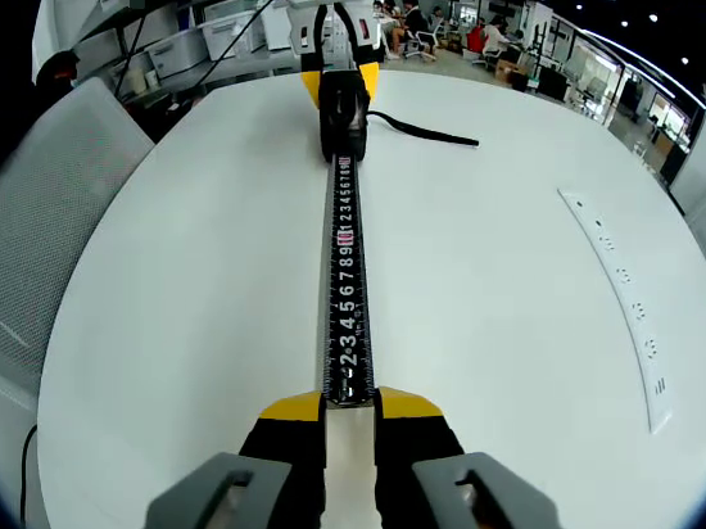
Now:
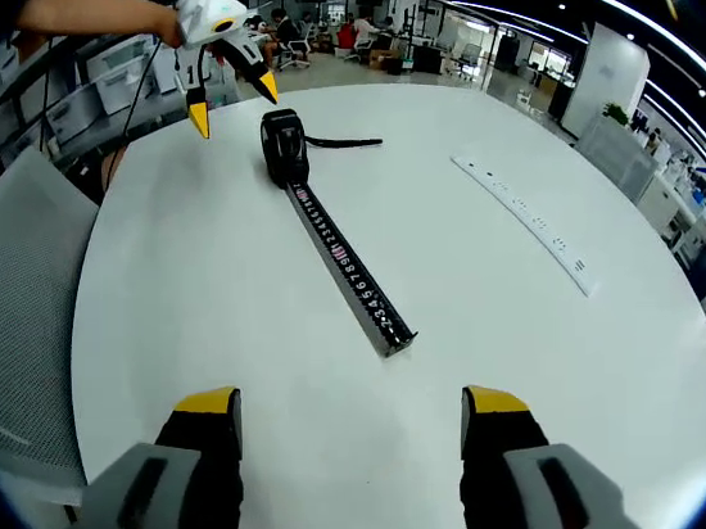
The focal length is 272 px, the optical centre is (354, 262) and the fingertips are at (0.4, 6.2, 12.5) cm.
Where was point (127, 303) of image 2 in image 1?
[135, 248]
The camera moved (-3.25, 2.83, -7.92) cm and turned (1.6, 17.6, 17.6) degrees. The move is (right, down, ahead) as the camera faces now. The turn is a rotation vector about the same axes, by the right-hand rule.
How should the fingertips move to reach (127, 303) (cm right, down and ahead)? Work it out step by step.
Same point in image 1: (135, 248)
Lens distortion: too large to triangulate
Estimated depth: about 20.3 cm
Right of the camera: about -23.1 cm
Down from the camera: about 4.2 cm
Offset = (right, down, depth) - fingertips = (-23.1, 4.2, 20.3) - (0.4, 6.2, 12.5) = (-23.5, -2.0, 7.8) cm
Between the fingers? no
